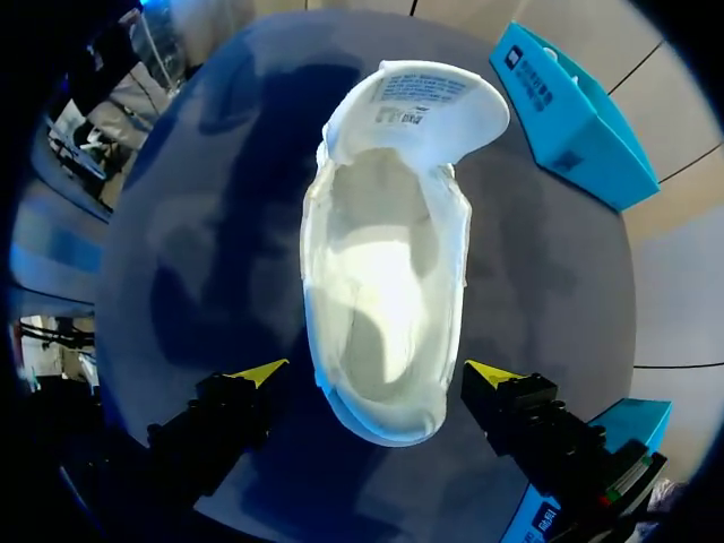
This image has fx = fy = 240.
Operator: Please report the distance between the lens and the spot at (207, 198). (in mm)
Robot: Around 202 mm
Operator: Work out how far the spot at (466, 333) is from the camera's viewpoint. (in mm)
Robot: Around 214 mm
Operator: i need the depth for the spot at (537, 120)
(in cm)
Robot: Around 24.8 cm
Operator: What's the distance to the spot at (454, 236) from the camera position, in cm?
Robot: Around 12.0 cm
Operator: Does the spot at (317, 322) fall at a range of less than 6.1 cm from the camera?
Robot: No
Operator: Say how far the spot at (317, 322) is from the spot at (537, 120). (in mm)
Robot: Around 413 mm
